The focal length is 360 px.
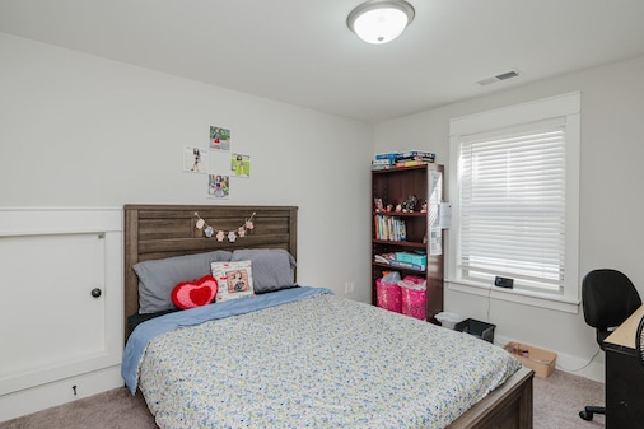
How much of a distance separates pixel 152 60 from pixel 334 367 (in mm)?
2445

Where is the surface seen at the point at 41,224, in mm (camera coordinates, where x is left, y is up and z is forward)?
(1834, -68, 2252)

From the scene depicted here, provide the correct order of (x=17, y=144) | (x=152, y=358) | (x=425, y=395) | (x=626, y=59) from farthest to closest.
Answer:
(x=626, y=59)
(x=17, y=144)
(x=152, y=358)
(x=425, y=395)

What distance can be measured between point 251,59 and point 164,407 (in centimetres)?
227

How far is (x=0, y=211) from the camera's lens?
6.96 ft

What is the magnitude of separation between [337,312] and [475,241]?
1808 millimetres

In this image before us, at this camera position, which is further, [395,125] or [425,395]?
[395,125]

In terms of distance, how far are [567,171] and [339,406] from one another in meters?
2.75

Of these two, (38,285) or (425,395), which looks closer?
(425,395)

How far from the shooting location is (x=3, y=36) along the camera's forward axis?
218 centimetres

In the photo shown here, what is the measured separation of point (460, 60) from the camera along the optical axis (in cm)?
267

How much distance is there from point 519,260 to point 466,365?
195cm

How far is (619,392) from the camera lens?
1.64 m

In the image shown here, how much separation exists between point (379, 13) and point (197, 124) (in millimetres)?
1741

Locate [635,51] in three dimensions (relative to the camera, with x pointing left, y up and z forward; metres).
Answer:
(-2.13, 1.10, 2.57)

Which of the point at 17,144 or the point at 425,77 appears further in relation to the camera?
the point at 425,77

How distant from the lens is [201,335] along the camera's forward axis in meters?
2.00

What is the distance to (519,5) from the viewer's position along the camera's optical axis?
2.00 meters

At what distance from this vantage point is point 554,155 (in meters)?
3.06

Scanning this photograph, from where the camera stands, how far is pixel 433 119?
12.6ft

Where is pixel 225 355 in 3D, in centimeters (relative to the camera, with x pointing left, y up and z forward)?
(49, -72, 175)

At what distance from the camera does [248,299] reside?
8.55 feet

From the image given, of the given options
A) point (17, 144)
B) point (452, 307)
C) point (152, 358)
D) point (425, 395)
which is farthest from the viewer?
point (452, 307)
